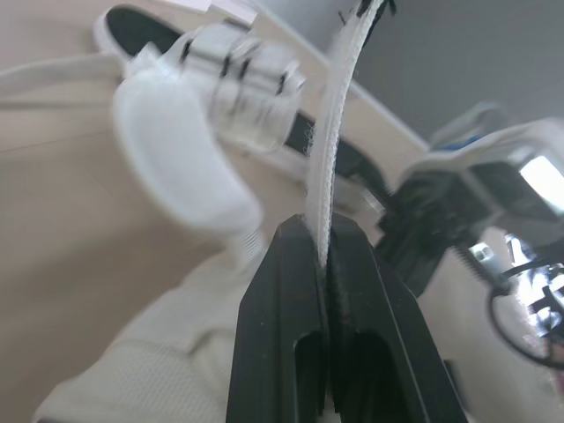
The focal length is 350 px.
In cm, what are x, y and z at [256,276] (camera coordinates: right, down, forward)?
(-0.5, 1.3, 6.6)

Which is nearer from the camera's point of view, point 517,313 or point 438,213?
point 438,213

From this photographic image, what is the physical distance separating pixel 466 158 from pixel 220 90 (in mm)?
165

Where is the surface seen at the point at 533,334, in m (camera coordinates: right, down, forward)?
(0.257, 0.131, 0.354)

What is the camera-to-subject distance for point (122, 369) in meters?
0.091

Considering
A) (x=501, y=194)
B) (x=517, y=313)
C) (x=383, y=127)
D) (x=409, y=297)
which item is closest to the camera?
(x=409, y=297)

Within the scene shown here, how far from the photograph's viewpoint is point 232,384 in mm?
54

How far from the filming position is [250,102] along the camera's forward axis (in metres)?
0.252

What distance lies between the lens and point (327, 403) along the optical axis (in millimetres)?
65

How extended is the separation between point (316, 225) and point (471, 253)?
0.578ft

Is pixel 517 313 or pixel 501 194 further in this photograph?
pixel 517 313

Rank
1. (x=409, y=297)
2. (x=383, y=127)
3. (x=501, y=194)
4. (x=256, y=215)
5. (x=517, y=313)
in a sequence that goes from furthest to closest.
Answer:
1. (x=383, y=127)
2. (x=517, y=313)
3. (x=501, y=194)
4. (x=256, y=215)
5. (x=409, y=297)

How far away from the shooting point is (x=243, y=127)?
0.865 feet

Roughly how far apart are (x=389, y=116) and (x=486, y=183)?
0.579 meters

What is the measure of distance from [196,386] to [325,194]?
54 mm

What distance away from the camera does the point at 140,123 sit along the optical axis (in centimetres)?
13.2

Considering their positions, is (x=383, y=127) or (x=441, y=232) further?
(x=383, y=127)

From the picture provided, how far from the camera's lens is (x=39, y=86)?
189mm

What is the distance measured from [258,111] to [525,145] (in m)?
0.168

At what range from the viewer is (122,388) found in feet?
0.276

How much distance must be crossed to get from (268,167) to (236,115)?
1.88 inches

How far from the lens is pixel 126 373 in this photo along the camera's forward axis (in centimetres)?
8.9

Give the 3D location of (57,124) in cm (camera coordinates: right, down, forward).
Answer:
(-11.7, -4.3, 17.8)
